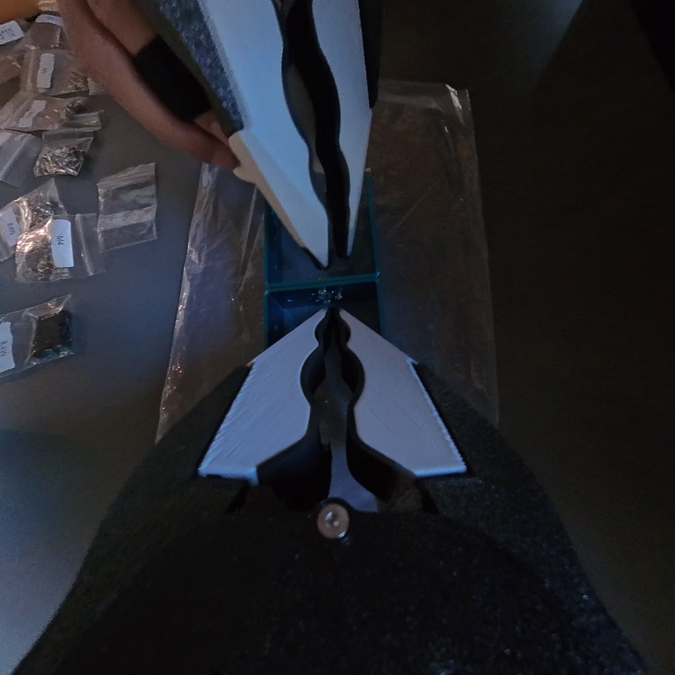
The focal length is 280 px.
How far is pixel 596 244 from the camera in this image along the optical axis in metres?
0.149

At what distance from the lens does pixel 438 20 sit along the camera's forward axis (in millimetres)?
194

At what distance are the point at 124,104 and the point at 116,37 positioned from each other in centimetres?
1.8

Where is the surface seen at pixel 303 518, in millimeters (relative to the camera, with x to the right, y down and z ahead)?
(-6, 33, 52)

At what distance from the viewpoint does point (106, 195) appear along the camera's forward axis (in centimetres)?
19.3

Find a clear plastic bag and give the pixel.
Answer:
(420, 219)

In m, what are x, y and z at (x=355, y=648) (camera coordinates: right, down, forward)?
(0.003, 0.042, 0.038)

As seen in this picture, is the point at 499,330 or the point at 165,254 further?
the point at 165,254

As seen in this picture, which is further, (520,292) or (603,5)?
(603,5)

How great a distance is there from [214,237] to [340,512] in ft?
0.573

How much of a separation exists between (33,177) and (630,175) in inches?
15.09

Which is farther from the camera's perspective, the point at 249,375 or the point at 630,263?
the point at 630,263

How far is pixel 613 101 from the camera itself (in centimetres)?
16.6

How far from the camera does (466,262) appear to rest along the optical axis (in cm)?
15.6

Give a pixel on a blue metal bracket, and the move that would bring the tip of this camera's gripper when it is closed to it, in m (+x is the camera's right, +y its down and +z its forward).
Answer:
[321, 283], offset (-0.008, -0.012, -0.017)

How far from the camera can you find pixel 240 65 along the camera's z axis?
0.298 ft

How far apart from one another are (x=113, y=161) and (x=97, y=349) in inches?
5.33

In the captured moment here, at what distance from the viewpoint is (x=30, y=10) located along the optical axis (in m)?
0.237

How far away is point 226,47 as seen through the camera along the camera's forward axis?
0.287ft
